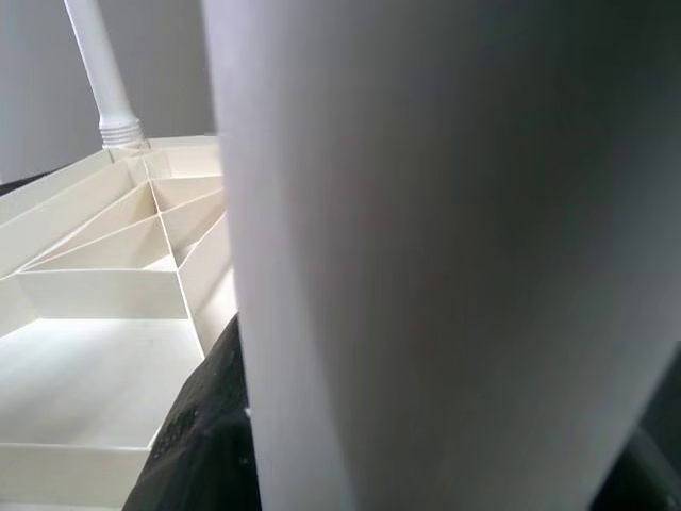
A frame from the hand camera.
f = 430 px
**Question:** I'm wondering how far the spot at x=441, y=150 is from the spot at x=546, y=385. Give it in centimeters. Just the number.
**Answer:** 3.5

**Question:** Estimate how far from the lens the spot at x=546, y=385 is. Give it in centimeters. Just the number.
**Answer:** 5.6

**Question:** What's the camera depth reading for the spot at x=105, y=122, in centimeters? Just the number.
**Answer:** 49.5

**Question:** camera to the spot at x=552, y=260 distance pls
Give it in centimeters. Just the number.
**Answer:** 4.8

**Question:** Checking: how far is the spot at x=435, y=165 from the spot at x=105, y=122, in centimeters? Just the number.
**Answer:** 54.9

**Question:** What's the depth of the spot at x=404, y=277 in this frame, in centimeters? Just the number.
**Answer:** 5.0

**Question:** Report the depth value at the spot at x=441, y=150. Give it in centimeters. Just the number.
**Answer:** 4.5

**Question:** please estimate depth for the spot at x=419, y=31
Give it in centimeters. Just the number.
**Answer:** 4.1

